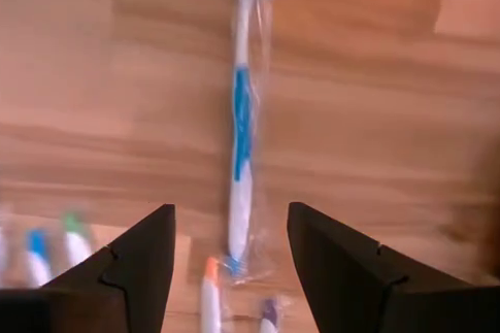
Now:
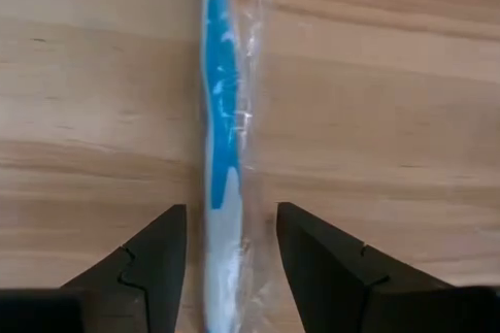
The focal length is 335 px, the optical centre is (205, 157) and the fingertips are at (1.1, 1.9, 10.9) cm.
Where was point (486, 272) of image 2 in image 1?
[412, 234]
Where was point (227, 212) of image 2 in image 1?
[243, 184]
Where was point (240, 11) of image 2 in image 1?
[253, 74]
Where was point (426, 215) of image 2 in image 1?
[372, 195]
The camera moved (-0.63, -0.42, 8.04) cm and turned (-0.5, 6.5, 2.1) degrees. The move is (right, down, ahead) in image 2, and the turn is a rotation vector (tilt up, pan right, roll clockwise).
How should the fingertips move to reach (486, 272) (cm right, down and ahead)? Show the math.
Match in image 1: (412, 234)
Lens distortion: small
Without the rotation = (412, 234) rotated by (0.5, -6.5, -2.1) degrees = (365, 220)
Shift in x = 365 - 486 = -121 px
Pixels from centre = 365 - 205 = 160 px
Depth = (focal length * move right - pixels from centre * move ahead) / shift = (335 * (-0.63) - 160 * 8.04) / (-121) = (-211.05 - 1286.4) / (-121) = -1497.45 / (-121) = 12.4 cm
Right of the camera = (x - centre x) * depth / focal length = (486 - 205) * 12.4 / 335 = 10.4 cm
Down from the camera = (y - centre y) * depth / focal length = (272 - 157) * 12.4 / 335 = 4.3 cm
From the fingertips = (right, down, depth) - fingertips = (10.4, 4.3, 12.4) - (1.1, 1.9, 10.9) = (9.3, 2.4, 1.5) cm
Between the fingers? no
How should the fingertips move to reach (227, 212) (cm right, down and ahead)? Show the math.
Match in image 1: (243, 184)
Lens distortion: small
Without the rotation = (243, 184) rotated by (0.5, -6.5, -2.1) degrees = (206, 180)
Shift in y = 180 - 212 = -32 px
Pixels from centre = 180 - 157 = 23 px
Depth = (focal length * move down - pixels from centre * move ahead) / shift = (335 * (-0.42) - 23 * 8.04) / (-32) = (-140.7 - 184.92) / (-32) = -325.62 / (-32) = 10.2 cm
Right of the camera = (x - centre x) * depth / focal length = (227 - 205) * 10.2 / 335 = 0.7 cm
Down from the camera = (y - centre y) * depth / focal length = (212 - 157) * 10.2 / 335 = 1.7 cm
From the fingertips = (right, down, depth) - fingertips = (0.7, 1.7, 10.2) - (1.1, 1.9, 10.9) = (-0.4, -0.2, -0.7) cm
Between the fingers? yes
